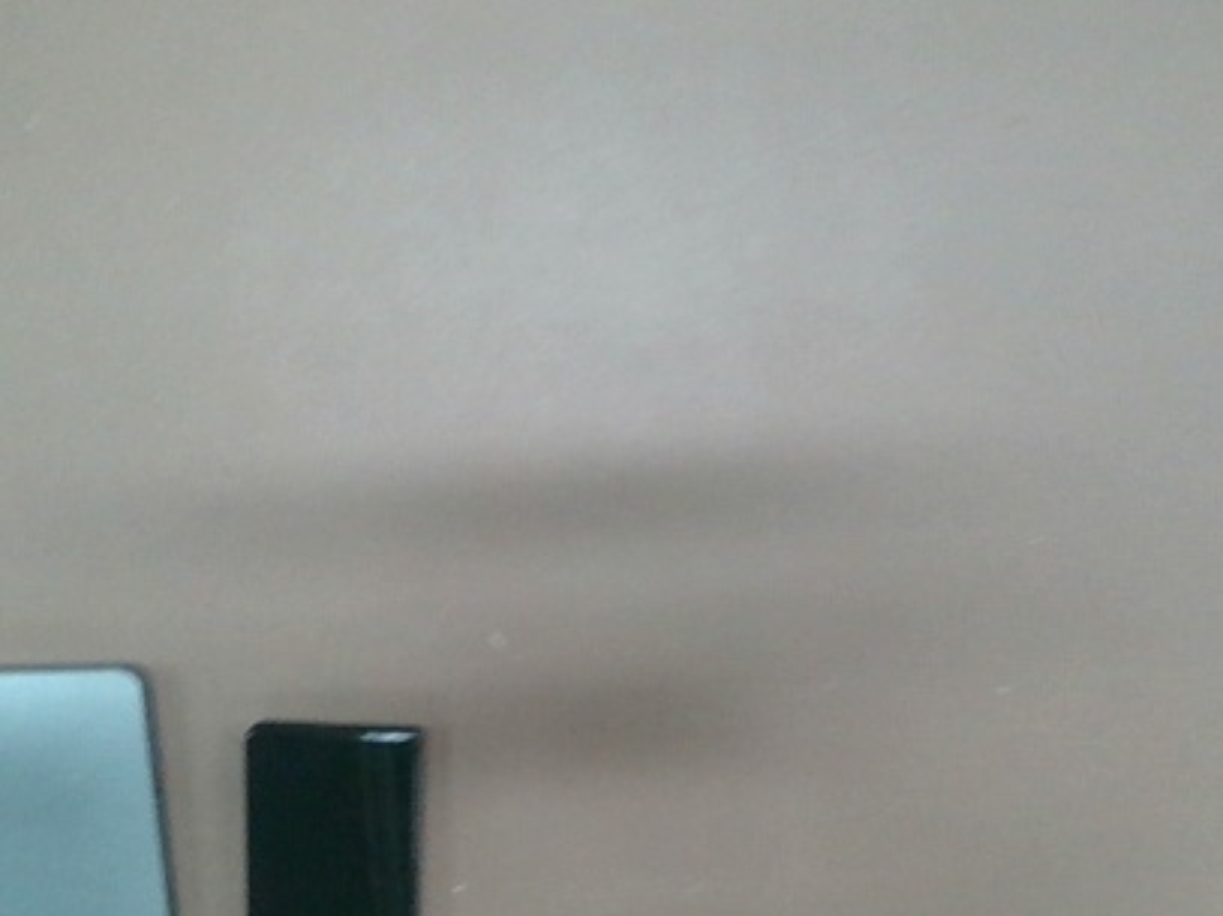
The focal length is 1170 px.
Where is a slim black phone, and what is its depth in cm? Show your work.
Pixel: (329, 785)
Edge pixels: (247, 899), (416, 899)
Size in the image = 416 - 247 = 169 px
True size: about 7.2 cm
Depth = focal length * true size / size in the image = 1170 * 7.2 / 169 = 49.8 cm
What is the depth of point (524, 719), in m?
0.483
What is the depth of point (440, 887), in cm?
49.8
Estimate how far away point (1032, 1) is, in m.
0.431
